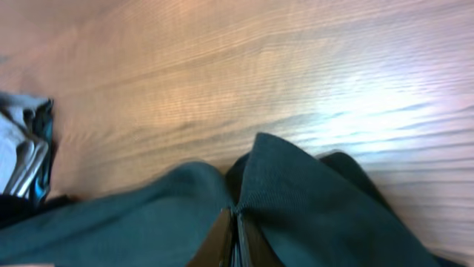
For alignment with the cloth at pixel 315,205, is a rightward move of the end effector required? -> Yes.
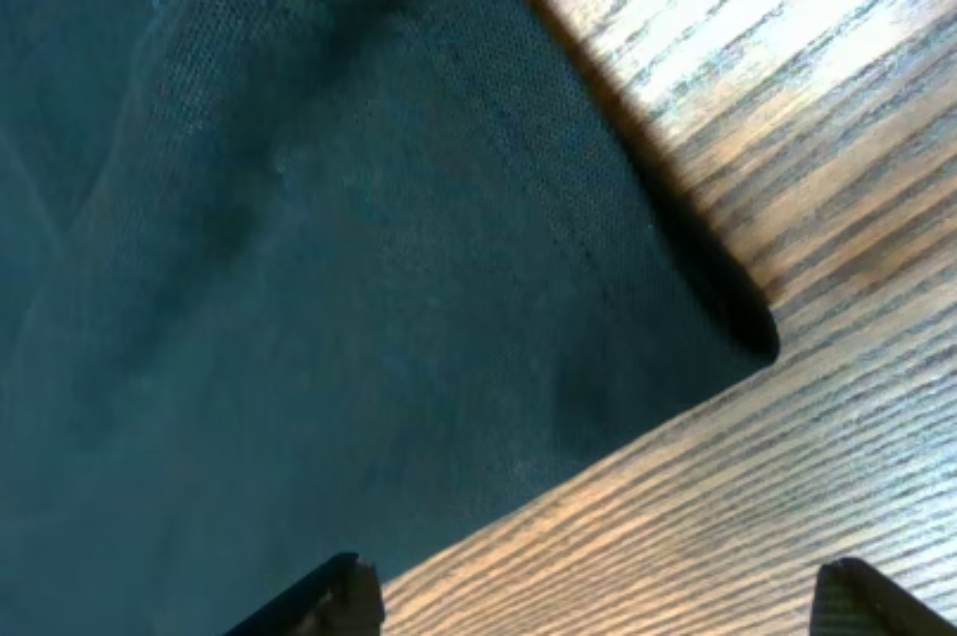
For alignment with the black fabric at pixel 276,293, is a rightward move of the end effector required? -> No.
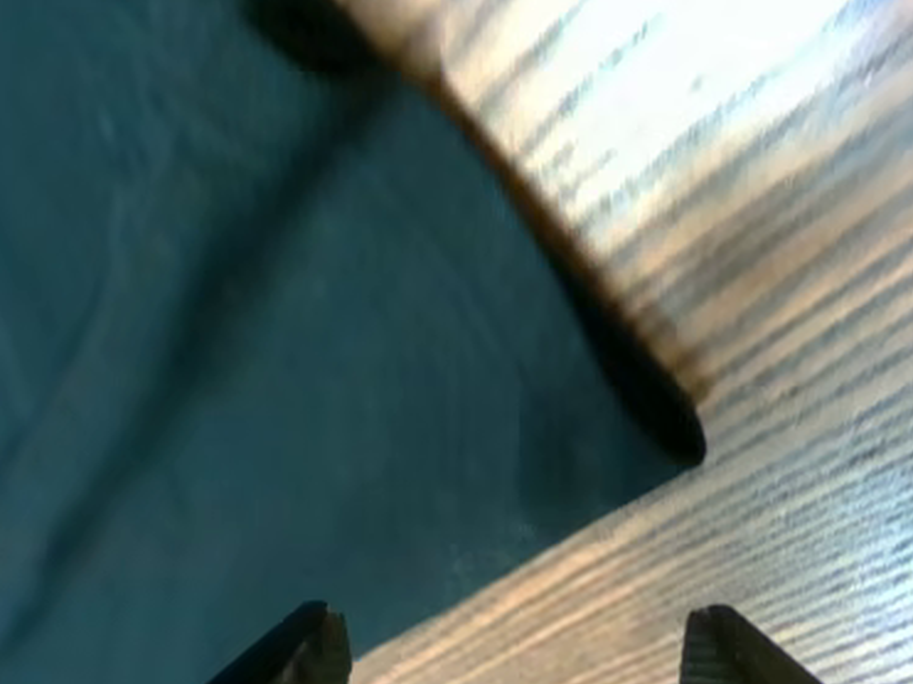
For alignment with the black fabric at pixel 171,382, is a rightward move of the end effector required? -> No.
